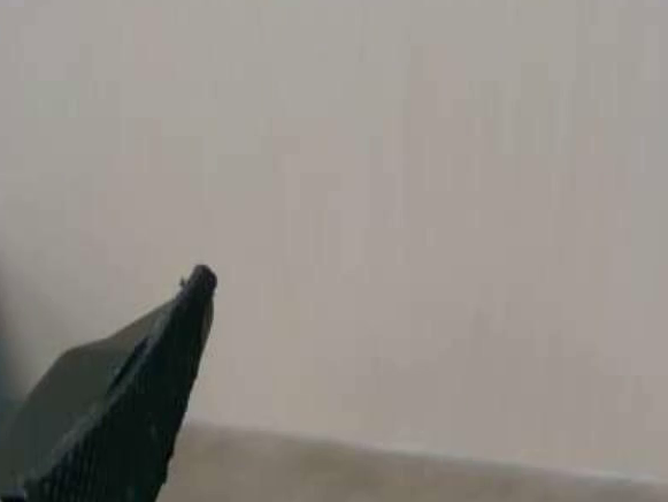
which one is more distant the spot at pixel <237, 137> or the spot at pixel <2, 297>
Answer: The spot at pixel <2, 297>
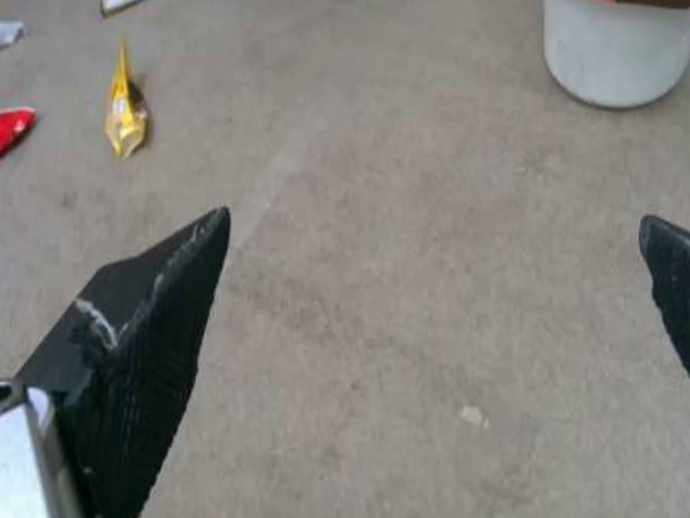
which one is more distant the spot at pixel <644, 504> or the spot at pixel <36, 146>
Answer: The spot at pixel <36, 146>
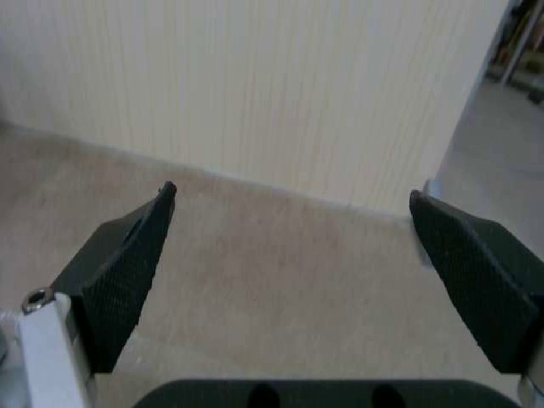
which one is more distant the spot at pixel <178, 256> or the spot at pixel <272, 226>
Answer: The spot at pixel <272, 226>
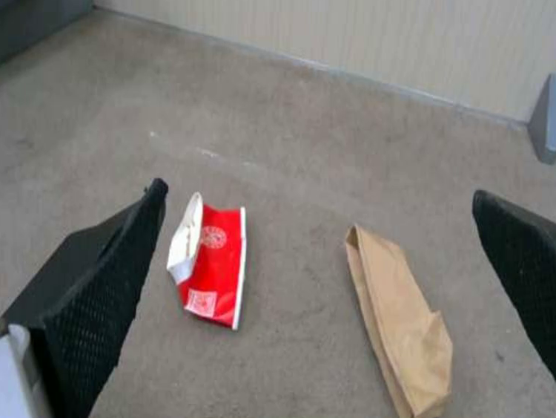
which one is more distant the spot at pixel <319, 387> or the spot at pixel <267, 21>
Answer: The spot at pixel <267, 21>
